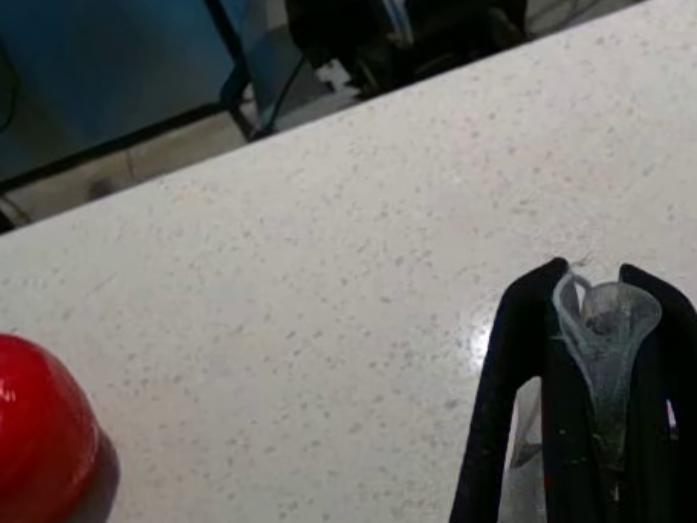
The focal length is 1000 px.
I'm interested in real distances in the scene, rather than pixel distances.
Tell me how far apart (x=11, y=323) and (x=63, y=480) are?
11.6 cm

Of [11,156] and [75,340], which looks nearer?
[75,340]

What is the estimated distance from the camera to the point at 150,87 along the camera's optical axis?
175.2cm

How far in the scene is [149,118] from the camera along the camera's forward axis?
70.43 inches

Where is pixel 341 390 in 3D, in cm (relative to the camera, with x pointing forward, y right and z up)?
(39.3, -0.2, -5.1)

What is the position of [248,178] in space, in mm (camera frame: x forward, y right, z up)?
(481, -44, 38)

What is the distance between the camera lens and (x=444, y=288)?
0.41 metres

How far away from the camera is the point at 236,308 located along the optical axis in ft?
1.42

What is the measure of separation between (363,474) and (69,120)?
4.819 feet

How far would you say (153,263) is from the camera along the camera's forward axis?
1.520 feet

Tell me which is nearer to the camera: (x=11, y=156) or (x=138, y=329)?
(x=138, y=329)

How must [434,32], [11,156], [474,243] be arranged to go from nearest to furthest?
[474,243], [434,32], [11,156]

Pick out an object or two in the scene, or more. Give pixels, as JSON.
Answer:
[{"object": "tea bag", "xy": [606, 326]}]

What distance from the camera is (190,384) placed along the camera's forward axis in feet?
1.36

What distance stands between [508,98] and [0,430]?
25.7cm

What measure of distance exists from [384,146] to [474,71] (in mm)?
59

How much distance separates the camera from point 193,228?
18.51 inches

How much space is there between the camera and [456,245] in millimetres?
421
